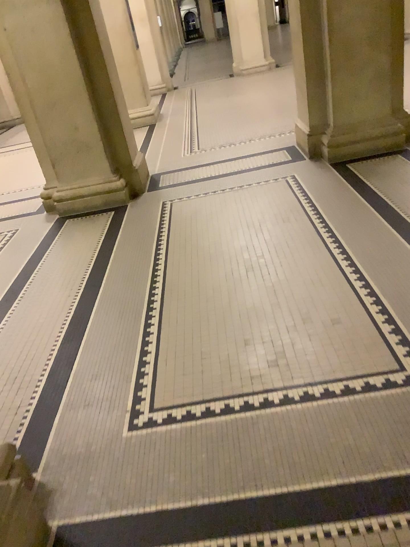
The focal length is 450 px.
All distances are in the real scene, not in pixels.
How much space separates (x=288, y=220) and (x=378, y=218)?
2.01 feet

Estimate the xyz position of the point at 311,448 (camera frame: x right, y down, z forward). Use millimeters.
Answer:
(376, 632, 1578)

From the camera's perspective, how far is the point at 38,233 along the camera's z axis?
164 inches

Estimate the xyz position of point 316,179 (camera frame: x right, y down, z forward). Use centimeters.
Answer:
(98, -77, 396)

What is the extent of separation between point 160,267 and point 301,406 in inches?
60.4

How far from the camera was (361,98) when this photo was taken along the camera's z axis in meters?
4.05

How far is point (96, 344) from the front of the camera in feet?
7.83

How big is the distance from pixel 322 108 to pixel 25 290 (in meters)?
3.04

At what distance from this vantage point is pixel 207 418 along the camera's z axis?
1792 mm

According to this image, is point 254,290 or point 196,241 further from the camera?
point 196,241

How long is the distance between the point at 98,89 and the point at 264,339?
3013 mm

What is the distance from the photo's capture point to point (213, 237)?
3.29 meters

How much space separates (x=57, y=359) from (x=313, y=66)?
11.1 feet

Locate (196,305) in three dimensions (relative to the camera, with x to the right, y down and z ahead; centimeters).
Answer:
(-4, 21, 252)

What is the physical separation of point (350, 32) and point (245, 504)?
12.4 feet

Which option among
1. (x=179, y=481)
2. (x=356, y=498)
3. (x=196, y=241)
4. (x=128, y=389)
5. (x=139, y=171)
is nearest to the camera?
(x=356, y=498)

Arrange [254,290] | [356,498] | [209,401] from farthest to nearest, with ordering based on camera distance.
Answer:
[254,290] > [209,401] > [356,498]

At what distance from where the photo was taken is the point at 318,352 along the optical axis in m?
2.01

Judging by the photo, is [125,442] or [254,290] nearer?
[125,442]

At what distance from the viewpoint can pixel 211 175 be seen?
4645mm

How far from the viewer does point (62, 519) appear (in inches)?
59.9

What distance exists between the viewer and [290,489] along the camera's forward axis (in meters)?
1.45
